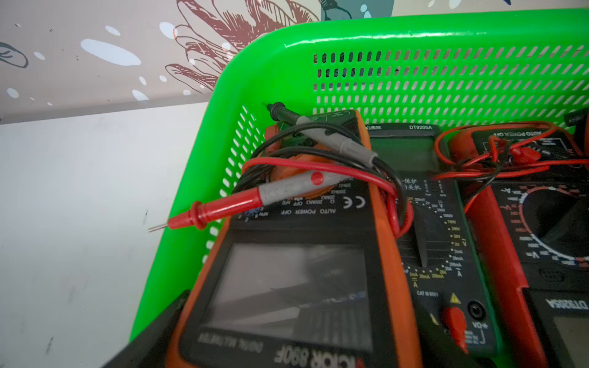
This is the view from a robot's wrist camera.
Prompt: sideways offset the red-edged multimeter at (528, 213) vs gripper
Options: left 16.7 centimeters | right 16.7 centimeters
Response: right 16.7 centimeters

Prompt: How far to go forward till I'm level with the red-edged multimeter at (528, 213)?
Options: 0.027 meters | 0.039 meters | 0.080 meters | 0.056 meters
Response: 0.056 meters

